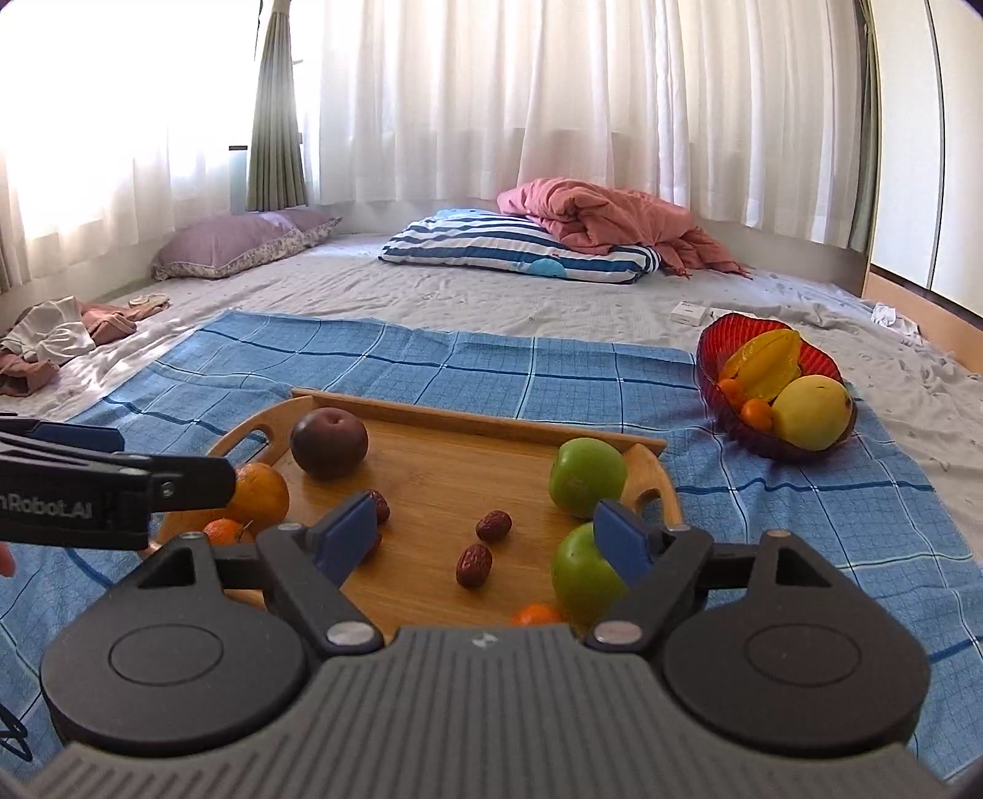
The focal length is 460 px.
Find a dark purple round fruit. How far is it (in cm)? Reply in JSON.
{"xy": [329, 442], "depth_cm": 35.3}
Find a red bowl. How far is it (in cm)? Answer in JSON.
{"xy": [732, 331], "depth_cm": 51.4}
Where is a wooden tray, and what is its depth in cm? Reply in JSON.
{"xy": [442, 470], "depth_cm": 38.4}
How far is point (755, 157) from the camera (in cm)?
128.6
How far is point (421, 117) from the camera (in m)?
1.490
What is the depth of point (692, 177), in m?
1.384
